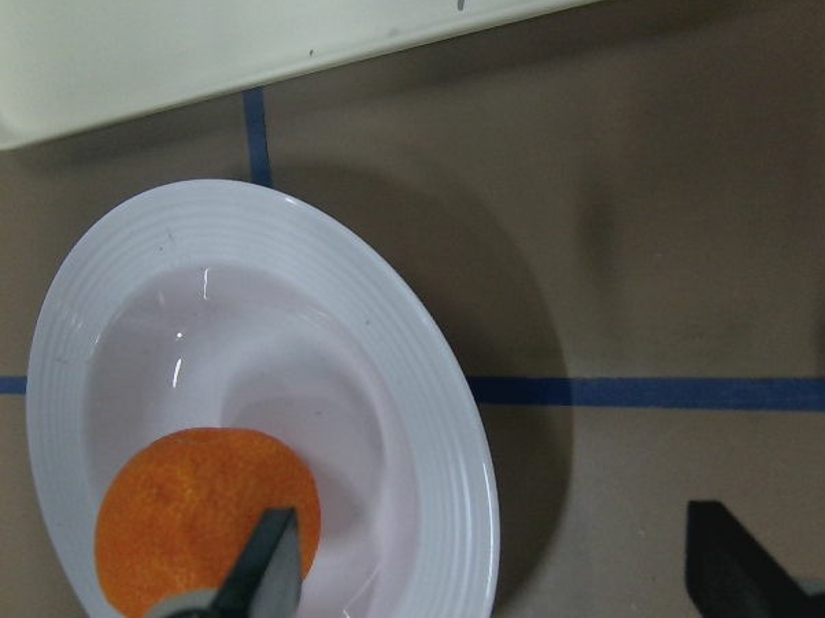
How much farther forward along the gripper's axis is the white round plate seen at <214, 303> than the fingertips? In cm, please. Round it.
9 cm.
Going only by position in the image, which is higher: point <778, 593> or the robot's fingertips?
The robot's fingertips.
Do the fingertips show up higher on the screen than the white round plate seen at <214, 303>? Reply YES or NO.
NO.
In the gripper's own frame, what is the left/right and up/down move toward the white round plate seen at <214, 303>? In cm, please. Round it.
10 cm left and 4 cm up.
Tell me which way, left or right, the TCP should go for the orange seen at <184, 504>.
Left.
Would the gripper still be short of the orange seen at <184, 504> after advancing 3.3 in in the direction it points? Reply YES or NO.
NO.
